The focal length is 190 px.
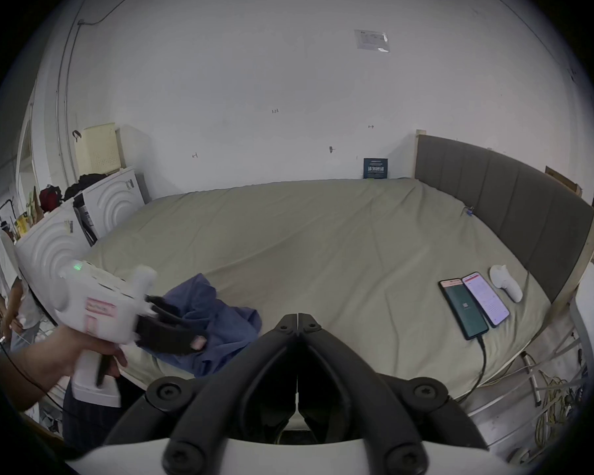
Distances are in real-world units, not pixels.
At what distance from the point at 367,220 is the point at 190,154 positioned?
1313mm

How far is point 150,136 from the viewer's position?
1.079m

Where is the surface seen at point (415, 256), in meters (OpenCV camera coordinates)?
(0.323, 0.052, 0.440)

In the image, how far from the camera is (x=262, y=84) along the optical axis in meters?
0.907

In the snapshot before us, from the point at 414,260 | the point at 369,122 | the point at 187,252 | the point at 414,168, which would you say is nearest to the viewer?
the point at 414,260

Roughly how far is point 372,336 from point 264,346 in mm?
291

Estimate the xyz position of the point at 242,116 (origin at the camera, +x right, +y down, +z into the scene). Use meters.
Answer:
(-0.356, -0.792, 1.025)

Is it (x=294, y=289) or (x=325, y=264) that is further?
(x=325, y=264)

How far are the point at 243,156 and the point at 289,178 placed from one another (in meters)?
0.360

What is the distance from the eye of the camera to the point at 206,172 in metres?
1.242

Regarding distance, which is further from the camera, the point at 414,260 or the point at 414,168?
the point at 414,168

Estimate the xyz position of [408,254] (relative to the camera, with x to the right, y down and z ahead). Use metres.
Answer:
(0.302, 0.047, 0.448)

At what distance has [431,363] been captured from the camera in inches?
8.51

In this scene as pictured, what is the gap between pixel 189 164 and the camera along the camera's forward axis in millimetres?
1215

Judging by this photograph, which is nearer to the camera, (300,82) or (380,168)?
(300,82)

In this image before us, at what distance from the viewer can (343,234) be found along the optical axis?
22.08 inches

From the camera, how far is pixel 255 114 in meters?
1.018

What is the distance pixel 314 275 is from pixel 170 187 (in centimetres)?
152.2

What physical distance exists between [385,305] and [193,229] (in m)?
0.708

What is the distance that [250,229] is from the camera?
0.640 metres

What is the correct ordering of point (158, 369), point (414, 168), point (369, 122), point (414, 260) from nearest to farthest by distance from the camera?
point (158, 369) < point (414, 260) < point (369, 122) < point (414, 168)

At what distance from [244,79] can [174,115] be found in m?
0.595

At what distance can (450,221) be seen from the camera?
0.536m
